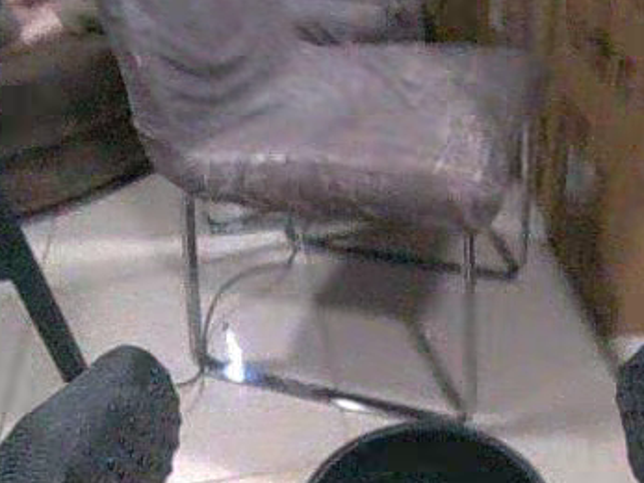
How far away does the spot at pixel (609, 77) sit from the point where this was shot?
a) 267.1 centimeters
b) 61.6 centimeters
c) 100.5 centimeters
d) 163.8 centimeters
c
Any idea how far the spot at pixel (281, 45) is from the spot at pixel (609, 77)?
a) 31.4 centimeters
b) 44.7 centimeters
b
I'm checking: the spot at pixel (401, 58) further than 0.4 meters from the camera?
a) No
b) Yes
b
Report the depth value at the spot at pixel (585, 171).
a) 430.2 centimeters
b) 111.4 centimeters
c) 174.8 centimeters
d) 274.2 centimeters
b
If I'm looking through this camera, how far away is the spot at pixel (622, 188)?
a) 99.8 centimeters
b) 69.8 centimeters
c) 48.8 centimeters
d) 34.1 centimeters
a
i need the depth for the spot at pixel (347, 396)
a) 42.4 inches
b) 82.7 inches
a
